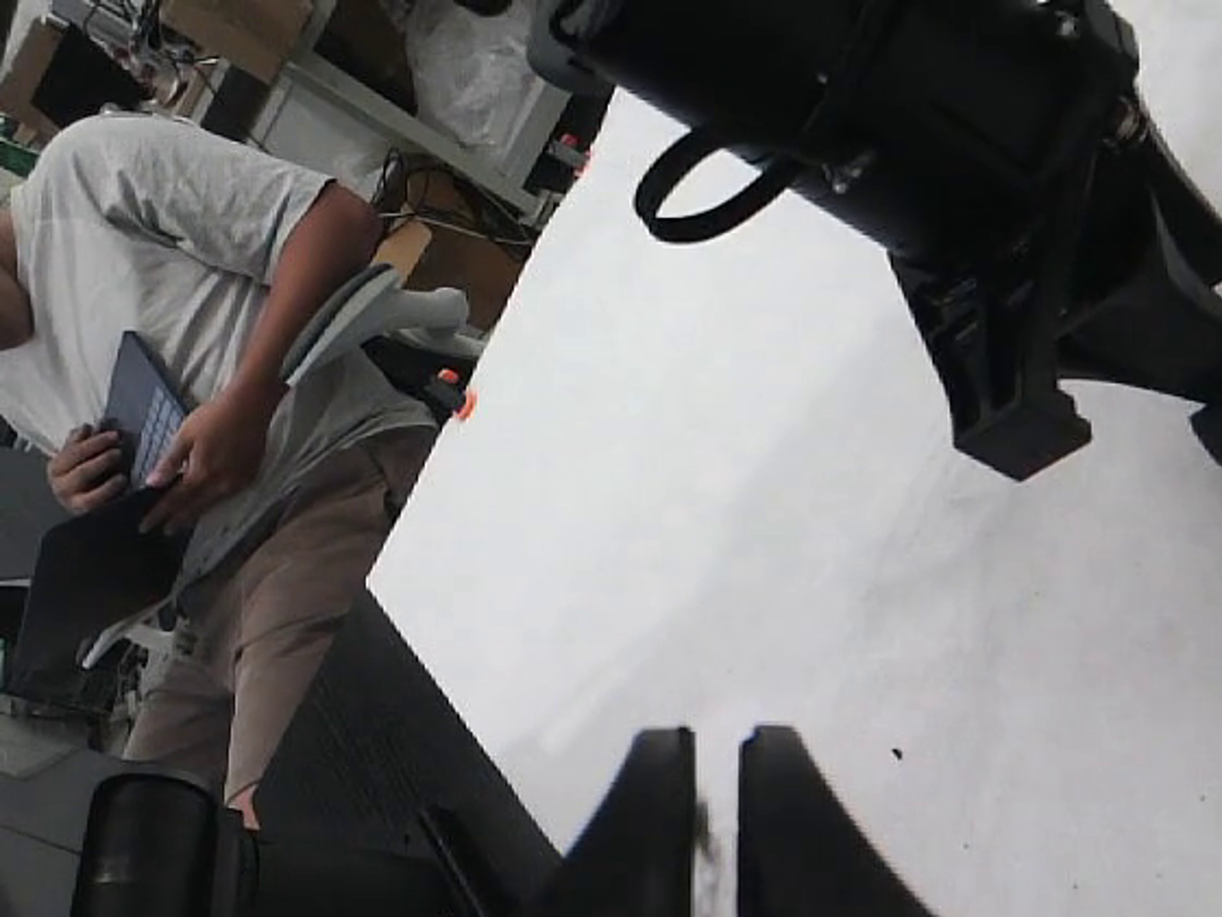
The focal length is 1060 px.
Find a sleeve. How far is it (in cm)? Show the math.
Position in the image: (157, 175)
Edges: (55, 138), (290, 230)
Size in the image = √((290 - 55)² + (230 - 138)²) = 252 px
Actual size ≈ 25.5 cm
Depth = focal length × actual size / size in the image = 1060 × 25.5 / 252 = 107.3 cm
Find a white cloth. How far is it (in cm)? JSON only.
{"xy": [157, 223], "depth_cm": 110.1}
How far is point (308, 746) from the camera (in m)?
0.639
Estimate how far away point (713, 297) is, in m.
0.499
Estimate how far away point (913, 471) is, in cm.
36.8
